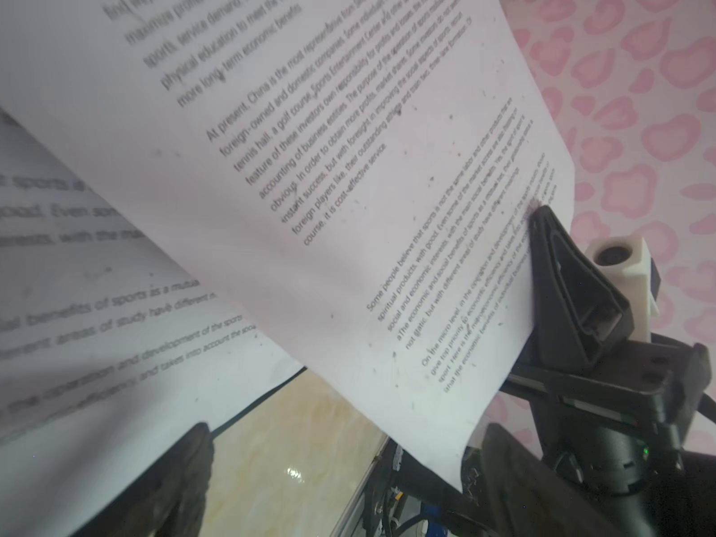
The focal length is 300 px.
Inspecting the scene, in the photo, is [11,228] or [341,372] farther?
[341,372]

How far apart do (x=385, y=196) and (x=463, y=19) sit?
10.2 centimetres

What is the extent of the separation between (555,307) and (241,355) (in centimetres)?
16.1

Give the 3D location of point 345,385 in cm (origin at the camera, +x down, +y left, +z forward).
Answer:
(4.0, 0.5, 11.1)

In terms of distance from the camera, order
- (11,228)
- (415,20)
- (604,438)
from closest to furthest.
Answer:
(11,228), (415,20), (604,438)

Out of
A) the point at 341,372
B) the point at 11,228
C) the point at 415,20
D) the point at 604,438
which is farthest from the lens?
the point at 604,438

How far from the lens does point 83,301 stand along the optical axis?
8.0cm

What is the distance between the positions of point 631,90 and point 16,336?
31.51 inches

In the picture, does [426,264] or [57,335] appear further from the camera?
[426,264]

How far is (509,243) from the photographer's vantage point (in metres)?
0.161

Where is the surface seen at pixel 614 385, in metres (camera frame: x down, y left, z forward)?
(0.051, -0.120, 0.145)

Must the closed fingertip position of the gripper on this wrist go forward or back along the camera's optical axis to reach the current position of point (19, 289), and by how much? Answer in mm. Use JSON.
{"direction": "back", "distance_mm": 27}

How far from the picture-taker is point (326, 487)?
243 mm

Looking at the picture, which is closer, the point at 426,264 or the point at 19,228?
the point at 19,228

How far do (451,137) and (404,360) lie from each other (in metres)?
0.098

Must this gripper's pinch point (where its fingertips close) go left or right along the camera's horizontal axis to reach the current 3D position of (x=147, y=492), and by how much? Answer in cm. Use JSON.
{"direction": "left", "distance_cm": 4.2}

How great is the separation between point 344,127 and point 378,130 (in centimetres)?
1.6

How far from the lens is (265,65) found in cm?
9.3

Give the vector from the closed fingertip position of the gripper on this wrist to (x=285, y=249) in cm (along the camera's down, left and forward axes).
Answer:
(-5.6, 1.9, 0.3)

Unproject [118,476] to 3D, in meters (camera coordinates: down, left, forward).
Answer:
(0.062, 0.076, 0.093)

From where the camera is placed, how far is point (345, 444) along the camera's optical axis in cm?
26.9

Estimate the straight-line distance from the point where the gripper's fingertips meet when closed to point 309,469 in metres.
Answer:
0.150

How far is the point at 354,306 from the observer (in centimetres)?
11.4

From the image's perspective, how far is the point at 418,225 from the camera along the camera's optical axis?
0.428ft

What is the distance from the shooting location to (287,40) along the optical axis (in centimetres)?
9.8

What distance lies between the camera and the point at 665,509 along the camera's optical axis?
0.182m

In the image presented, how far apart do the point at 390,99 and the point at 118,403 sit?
140mm
